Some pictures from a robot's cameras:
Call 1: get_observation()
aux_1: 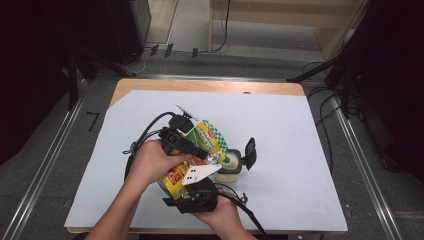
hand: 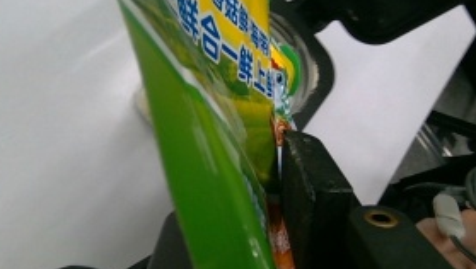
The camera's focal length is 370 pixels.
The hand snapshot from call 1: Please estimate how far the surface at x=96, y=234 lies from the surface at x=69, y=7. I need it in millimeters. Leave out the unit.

134

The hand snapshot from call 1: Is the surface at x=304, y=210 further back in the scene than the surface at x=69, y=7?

No.

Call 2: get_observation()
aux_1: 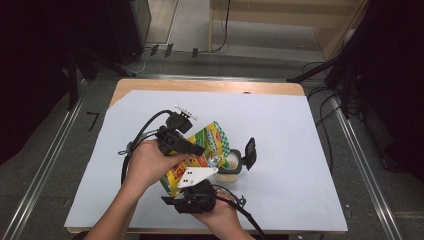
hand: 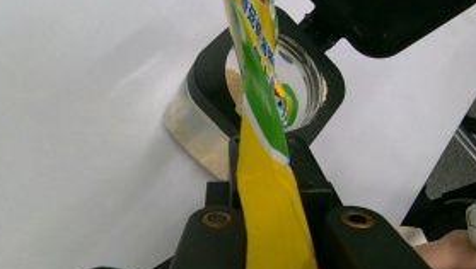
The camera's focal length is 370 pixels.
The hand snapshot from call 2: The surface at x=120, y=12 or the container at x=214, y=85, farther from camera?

surface at x=120, y=12

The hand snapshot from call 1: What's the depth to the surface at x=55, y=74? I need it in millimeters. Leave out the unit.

209

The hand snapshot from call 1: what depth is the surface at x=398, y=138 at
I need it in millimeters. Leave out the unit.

344

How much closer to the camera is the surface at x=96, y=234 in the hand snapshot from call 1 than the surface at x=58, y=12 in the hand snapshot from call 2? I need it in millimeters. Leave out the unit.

41

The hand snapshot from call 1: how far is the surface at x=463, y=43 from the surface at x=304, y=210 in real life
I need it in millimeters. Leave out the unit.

427

